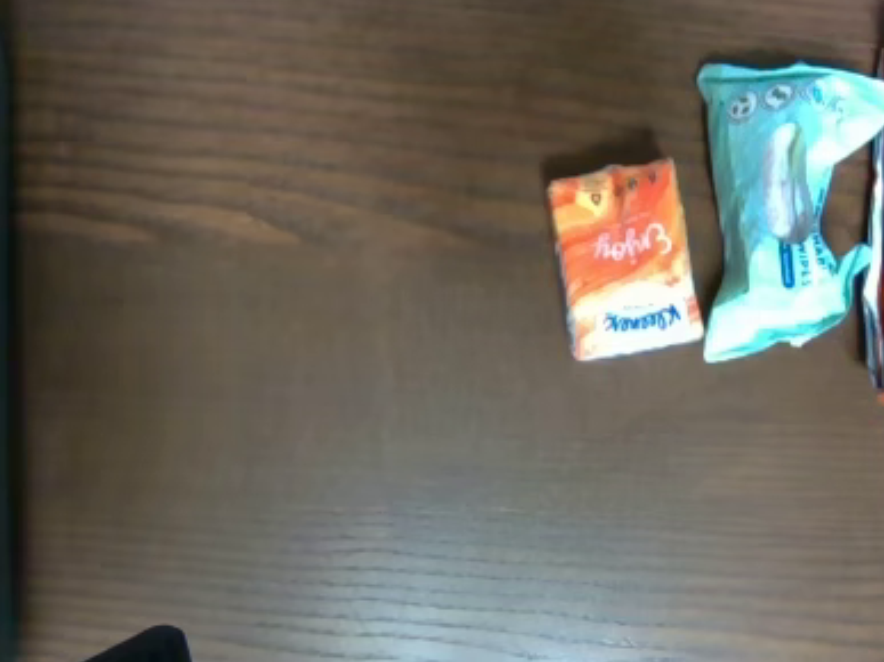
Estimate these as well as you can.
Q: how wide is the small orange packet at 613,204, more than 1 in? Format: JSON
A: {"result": true}
